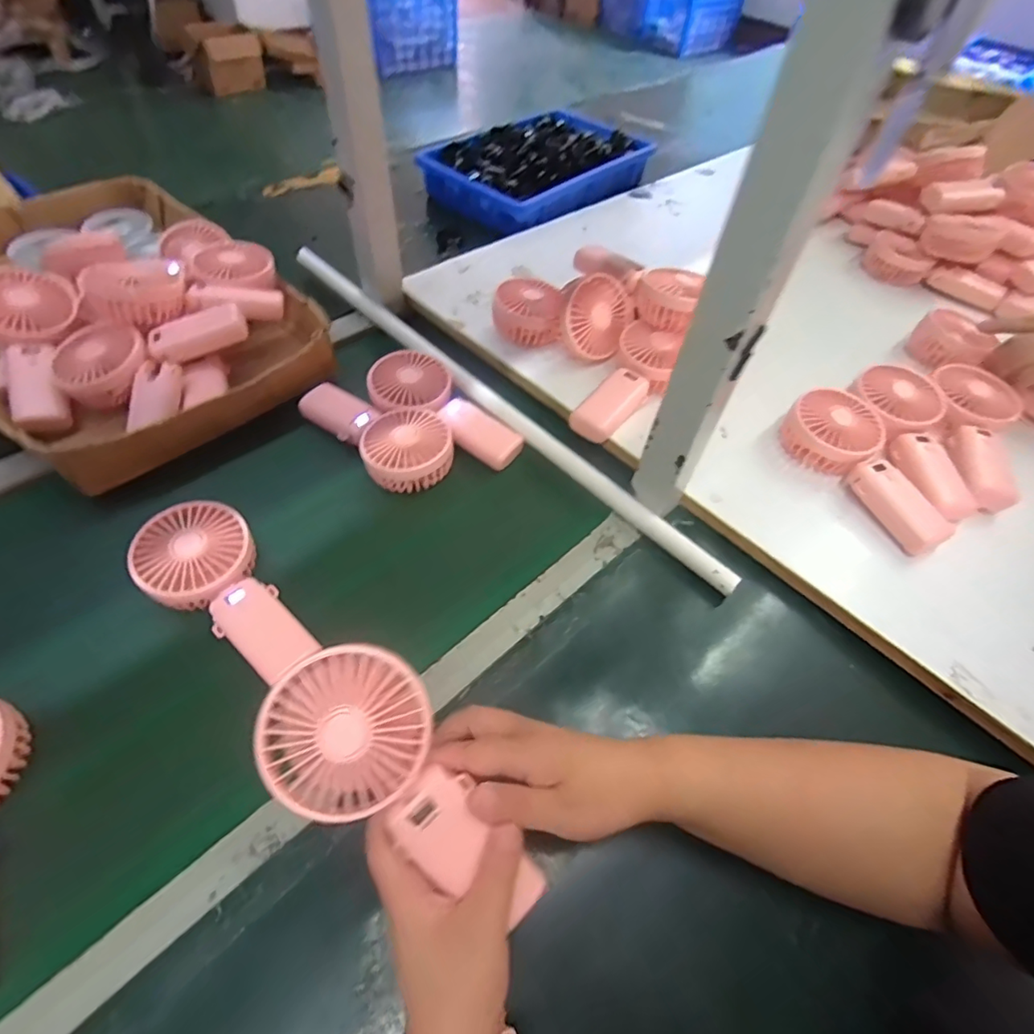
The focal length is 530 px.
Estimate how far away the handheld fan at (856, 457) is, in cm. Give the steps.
Endpoints: (793, 403), (952, 535)
Real span ≈ 20.2 cm
Apparent span = √((952 - 793)² + (535 - 403)²) = 207 px
Distance = focal length · real span / apparent span = 530 · 20.2 / 207 = 51.7 cm
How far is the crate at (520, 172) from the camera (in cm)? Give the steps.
Endpoints: (445, 209), (648, 141)
Real span ≈ 36.7 cm
Apparent span = √((648 - 445)² + (209 - 141)²) = 214 px
Distance = focal length · real span / apparent span = 530 · 36.7 / 214 = 90.9 cm
